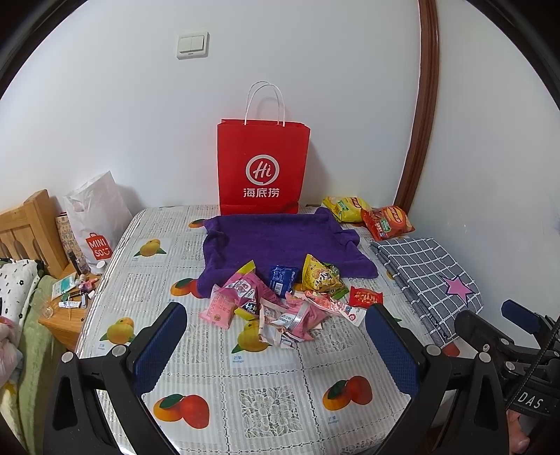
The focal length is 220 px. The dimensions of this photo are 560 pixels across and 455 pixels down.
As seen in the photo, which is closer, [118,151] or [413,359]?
[413,359]

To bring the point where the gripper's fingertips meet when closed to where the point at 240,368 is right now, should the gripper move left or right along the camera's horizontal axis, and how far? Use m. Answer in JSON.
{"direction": "left", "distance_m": 0.053}

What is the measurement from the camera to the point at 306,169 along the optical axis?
26.12 inches

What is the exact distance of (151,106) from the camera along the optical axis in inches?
17.58

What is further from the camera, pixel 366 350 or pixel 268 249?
pixel 268 249

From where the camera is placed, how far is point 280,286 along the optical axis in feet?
1.303

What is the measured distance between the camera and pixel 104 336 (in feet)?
0.864

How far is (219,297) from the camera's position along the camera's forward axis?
358 millimetres

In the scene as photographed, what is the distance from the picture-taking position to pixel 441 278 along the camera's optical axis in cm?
43.5

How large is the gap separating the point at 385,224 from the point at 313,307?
40.7 cm

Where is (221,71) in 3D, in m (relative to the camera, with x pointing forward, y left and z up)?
(0.435, 0.150, 0.469)

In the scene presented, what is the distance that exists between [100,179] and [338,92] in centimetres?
74.2

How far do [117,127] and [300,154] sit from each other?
56.6 cm

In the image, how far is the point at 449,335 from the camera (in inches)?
11.55

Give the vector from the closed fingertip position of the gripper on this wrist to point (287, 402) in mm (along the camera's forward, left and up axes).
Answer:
(110, -16, -189)

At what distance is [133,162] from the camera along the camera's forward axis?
1.748ft

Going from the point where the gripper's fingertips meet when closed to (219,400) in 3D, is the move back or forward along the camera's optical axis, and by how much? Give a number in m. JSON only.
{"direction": "forward", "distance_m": 0.101}

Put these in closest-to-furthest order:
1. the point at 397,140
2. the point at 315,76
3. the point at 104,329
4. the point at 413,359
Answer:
1. the point at 413,359
2. the point at 104,329
3. the point at 315,76
4. the point at 397,140

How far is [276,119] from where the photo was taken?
0.553m

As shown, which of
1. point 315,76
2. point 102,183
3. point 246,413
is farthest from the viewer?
point 315,76

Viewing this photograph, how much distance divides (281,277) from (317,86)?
0.549 meters

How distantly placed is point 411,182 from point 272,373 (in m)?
0.819

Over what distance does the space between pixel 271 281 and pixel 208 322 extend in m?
0.138

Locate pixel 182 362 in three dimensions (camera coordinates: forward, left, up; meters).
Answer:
(0.270, 0.142, -0.182)

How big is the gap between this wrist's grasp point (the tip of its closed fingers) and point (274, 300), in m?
0.251

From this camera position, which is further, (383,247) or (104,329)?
(383,247)

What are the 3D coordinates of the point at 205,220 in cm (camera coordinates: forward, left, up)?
(54.2, 18.4, 6.0)
